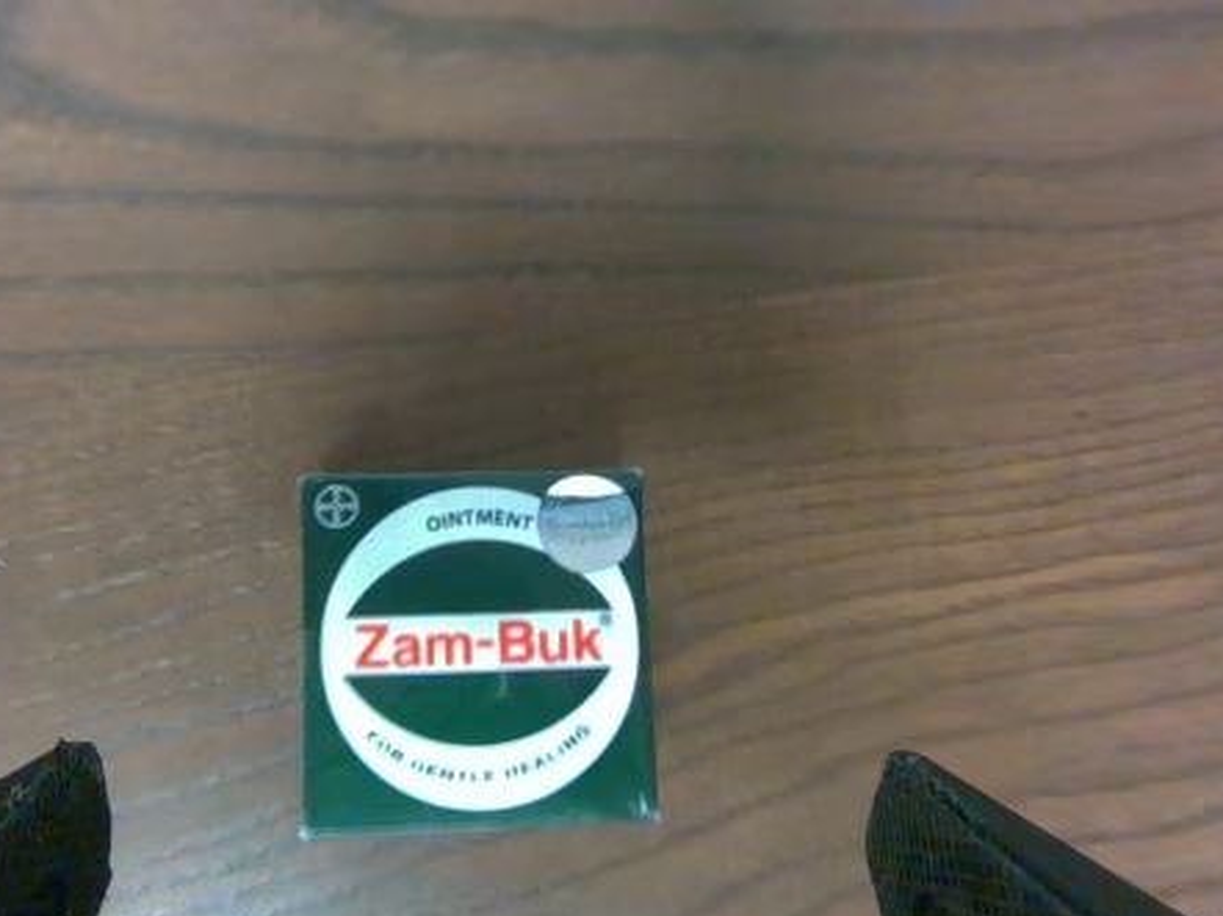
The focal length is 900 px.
Q1. What's the grasp width for the dark green Zam-Buk ointment box? A rough figure will do.
A1. around 59 mm

Q2. From this vantage point, how far off is the dark green Zam-Buk ointment box? A rough figure will do.
A2. around 154 mm

